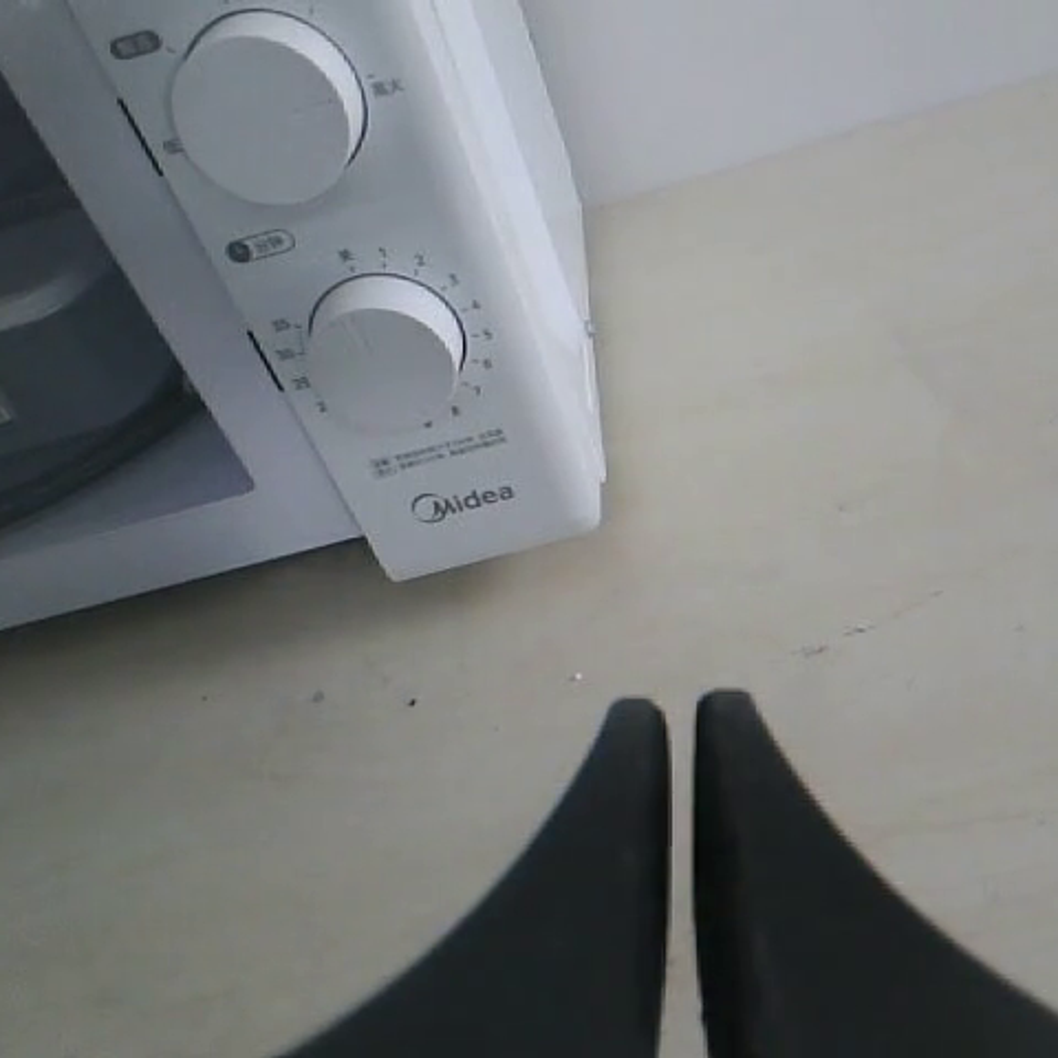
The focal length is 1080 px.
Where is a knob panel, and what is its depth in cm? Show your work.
Position in the image: (382, 349)
Endpoints: (386, 274), (386, 430)
Span in pixels = 430 − 274 = 156 px
Actual span ≈ 4.9 cm
Depth = focal length × actual span ÷ span in pixels = 1080 × 4.9 ÷ 156 = 33.9 cm
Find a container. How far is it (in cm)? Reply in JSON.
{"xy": [42, 375], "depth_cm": 43.4}
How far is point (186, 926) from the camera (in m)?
0.32
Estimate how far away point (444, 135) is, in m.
0.30
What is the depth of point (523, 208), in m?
0.36
